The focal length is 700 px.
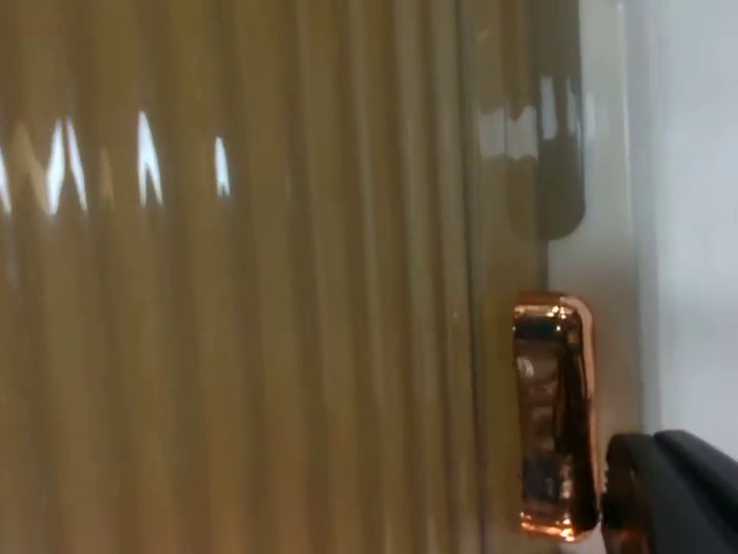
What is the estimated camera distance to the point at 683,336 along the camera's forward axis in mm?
245

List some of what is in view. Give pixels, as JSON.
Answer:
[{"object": "handle", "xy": [554, 417]}, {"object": "lid", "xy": [231, 287]}]

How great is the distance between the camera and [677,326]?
24.6 centimetres

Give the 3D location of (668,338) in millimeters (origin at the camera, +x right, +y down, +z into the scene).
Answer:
(102, 17, 248)

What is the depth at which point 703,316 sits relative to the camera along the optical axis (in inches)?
9.50

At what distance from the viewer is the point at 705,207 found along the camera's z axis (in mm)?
237

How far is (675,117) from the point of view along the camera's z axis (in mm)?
239

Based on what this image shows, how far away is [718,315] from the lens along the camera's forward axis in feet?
0.785

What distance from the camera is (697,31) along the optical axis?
232 mm

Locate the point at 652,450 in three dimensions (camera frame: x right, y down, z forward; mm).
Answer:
(50, 29, 127)

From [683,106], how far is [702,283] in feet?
0.194

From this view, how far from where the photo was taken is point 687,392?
24.7 centimetres
